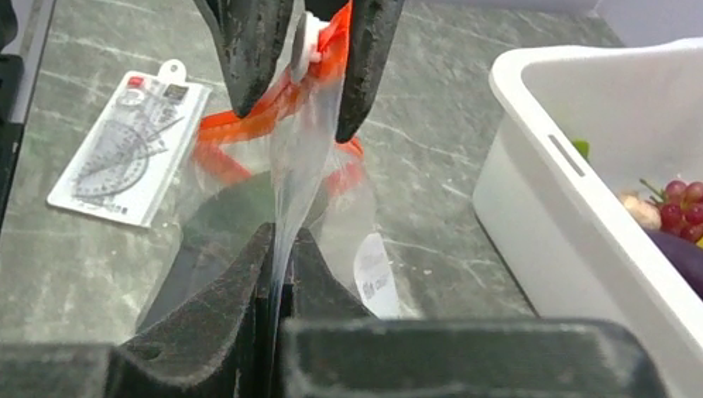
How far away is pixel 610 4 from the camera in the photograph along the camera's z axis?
0.862 meters

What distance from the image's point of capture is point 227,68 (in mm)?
137

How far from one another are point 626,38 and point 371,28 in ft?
2.668

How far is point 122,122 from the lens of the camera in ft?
1.712

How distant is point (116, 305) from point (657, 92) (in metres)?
0.486

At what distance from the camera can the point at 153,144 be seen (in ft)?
1.689

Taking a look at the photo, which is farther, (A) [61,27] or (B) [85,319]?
(A) [61,27]

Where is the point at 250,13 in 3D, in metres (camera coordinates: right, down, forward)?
(-0.022, -0.040, 0.128)

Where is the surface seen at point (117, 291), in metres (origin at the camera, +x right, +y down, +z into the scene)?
(-0.165, 0.065, 0.423)

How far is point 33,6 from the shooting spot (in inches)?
23.54

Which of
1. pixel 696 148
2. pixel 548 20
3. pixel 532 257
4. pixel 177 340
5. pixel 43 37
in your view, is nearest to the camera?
pixel 177 340

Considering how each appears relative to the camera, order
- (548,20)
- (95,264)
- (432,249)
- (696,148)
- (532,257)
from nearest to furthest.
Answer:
(95,264)
(532,257)
(432,249)
(696,148)
(548,20)

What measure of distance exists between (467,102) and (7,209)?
453mm

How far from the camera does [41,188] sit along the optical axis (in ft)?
1.515

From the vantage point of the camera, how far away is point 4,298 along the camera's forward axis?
39.9 cm

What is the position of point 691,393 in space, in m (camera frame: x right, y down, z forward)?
(0.188, 0.108, 0.360)

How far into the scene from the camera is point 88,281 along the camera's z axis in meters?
0.422

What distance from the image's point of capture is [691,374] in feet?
1.159

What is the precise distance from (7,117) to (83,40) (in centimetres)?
13.4

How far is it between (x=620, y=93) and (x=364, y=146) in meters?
0.226

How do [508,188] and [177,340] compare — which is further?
[508,188]

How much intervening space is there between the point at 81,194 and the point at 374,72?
1.298 ft

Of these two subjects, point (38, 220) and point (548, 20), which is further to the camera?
point (548, 20)
